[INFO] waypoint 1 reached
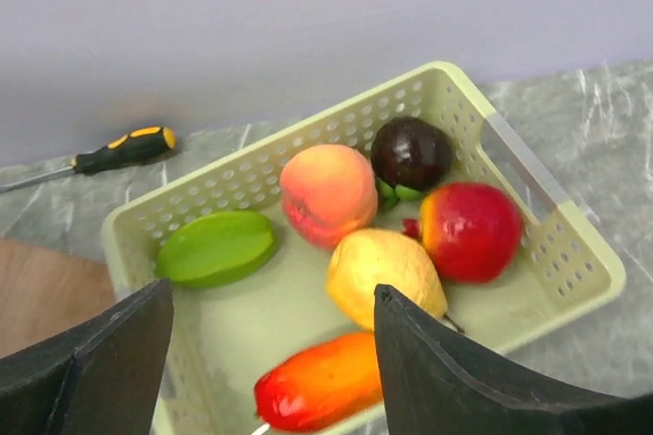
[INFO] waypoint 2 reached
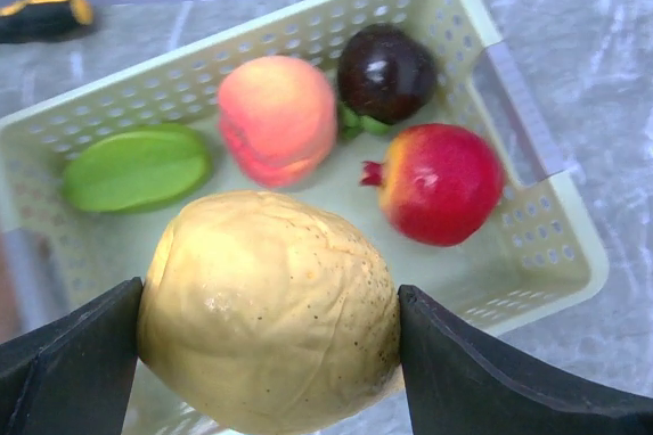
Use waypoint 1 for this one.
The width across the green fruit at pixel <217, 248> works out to 6 cm.
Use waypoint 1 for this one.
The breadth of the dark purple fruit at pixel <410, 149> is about 6 cm.
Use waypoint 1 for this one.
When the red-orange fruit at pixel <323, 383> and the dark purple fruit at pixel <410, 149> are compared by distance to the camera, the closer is the red-orange fruit.
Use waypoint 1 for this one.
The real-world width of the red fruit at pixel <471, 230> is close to 7 cm.
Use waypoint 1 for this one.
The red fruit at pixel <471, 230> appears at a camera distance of 33 cm.
